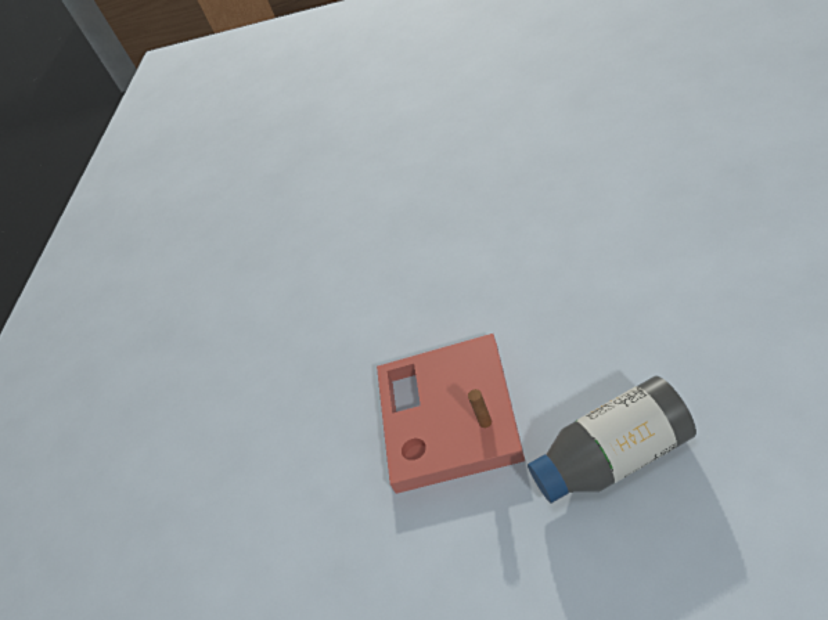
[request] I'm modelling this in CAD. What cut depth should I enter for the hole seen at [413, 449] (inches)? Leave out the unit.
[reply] 0.4
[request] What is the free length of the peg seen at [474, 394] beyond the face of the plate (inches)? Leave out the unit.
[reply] 1.4
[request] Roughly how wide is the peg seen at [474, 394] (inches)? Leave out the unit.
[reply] 0.4
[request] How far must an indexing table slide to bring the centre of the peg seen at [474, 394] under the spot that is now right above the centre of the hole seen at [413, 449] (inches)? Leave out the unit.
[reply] 2.2
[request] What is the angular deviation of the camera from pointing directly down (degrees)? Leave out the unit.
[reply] 45
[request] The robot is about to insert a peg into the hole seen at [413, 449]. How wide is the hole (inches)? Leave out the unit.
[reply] 0.7
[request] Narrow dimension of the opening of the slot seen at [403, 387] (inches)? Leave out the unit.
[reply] 0.9
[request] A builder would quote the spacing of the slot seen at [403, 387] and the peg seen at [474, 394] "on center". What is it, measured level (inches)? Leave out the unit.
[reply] 3.0
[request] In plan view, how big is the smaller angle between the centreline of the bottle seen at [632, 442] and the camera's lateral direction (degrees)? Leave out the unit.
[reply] 25
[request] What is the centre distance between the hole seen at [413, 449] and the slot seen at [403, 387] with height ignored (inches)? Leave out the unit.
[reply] 2.3
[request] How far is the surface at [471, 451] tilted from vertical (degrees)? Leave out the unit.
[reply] 90
